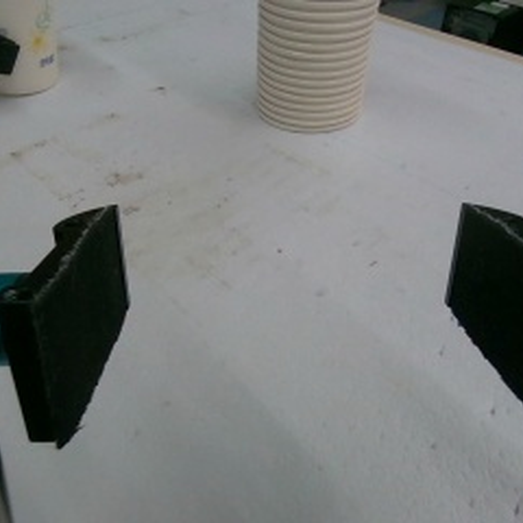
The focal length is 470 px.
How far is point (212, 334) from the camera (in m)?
0.19
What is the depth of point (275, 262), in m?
0.22
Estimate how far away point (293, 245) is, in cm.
23.1
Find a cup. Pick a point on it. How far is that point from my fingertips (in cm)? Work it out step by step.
Where the fingertips would meet: pixel (287, 297), depth ≈ 11.2 cm
Cup: pixel (312, 31), depth ≈ 26.8 cm
Ahead = object depth - fingertip depth = 26.8 - 11.2 = 15.6 cm
Right of the fingertips ≈ 2.7 cm
Down from the fingertips ≈ -14.0 cm
Straight-line distance = √(ahead² + right² + down²) = √(15.6² + 2.7² + (-14.0)²) = 21.1 cm
